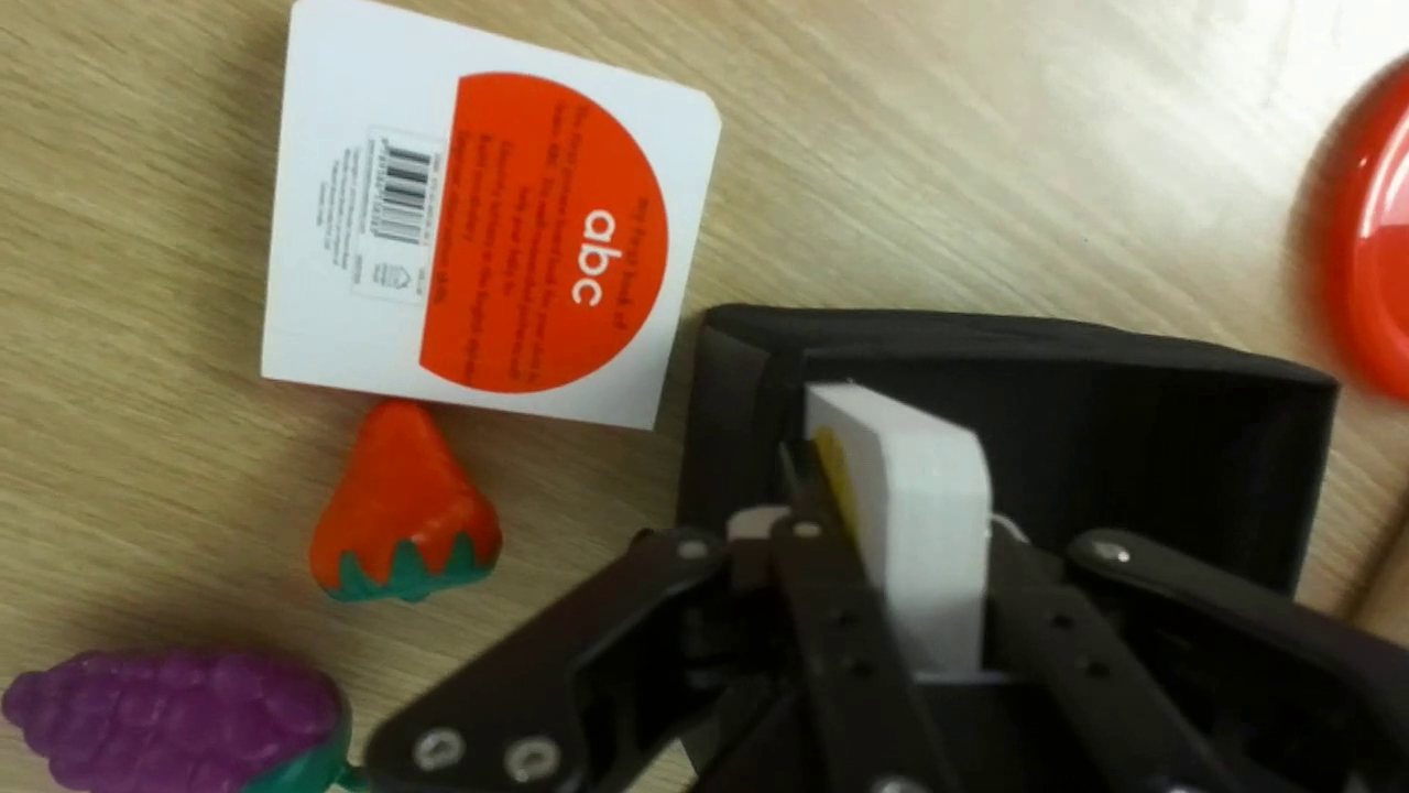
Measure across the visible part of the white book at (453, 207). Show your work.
Physical size ≈ 10.0 cm
Endpoints: (276, 183), (695, 242)
Apparent size = sqrt((695 - 276)^2 + (242 - 183)^2) = 423 px
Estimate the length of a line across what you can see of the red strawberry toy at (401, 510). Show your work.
Physical size ≈ 4.2 cm
Endpoints: (338, 482), (497, 554)
Apparent size = sqrt((497 - 338)^2 + (554 - 482)^2) = 175 px
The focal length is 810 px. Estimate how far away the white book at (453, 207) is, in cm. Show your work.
Distance = focal length * physical size / apparent size = 810 * 10.0 / 423 = 19.1 cm
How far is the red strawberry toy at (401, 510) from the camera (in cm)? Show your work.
Distance = focal length * physical size / apparent size = 810 * 4.2 / 175 = 19.4 cm
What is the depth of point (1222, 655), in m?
0.10
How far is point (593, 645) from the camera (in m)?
0.10
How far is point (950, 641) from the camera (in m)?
0.11
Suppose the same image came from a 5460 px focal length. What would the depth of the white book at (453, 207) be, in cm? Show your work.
Distance = focal length * physical size / apparent size = 5460 * 10.0 / 423 = 129.1 cm
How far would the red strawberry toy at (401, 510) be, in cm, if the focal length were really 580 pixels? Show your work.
Distance = focal length * physical size / apparent size = 580 * 4.2 / 175 = 13.9 cm
